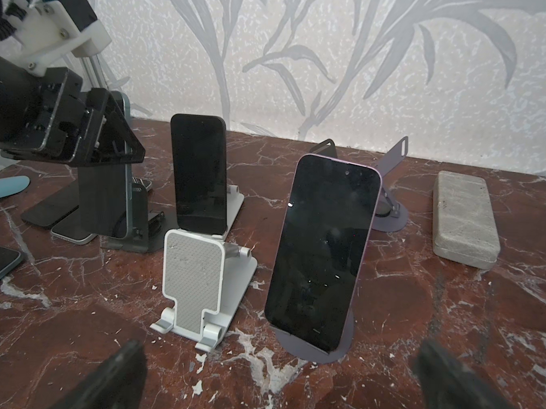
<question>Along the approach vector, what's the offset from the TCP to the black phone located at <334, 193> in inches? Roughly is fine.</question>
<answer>I'd say 5 inches.</answer>
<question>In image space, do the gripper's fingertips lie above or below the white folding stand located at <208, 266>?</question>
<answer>The gripper's fingertips appear below the white folding stand located at <208, 266> in the photo.</answer>
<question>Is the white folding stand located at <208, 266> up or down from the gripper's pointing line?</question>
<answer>It's down.</answer>
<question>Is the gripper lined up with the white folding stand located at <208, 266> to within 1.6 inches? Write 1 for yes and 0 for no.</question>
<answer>0</answer>
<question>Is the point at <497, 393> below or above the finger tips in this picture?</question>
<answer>The point at <497, 393> appears below the finger tips in the picture.</answer>
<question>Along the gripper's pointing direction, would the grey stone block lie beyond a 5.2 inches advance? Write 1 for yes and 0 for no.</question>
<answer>1</answer>
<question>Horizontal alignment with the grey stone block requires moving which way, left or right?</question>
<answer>The grey stone block? right.</answer>
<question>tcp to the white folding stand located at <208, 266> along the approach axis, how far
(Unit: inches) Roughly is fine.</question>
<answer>5 inches or so.</answer>
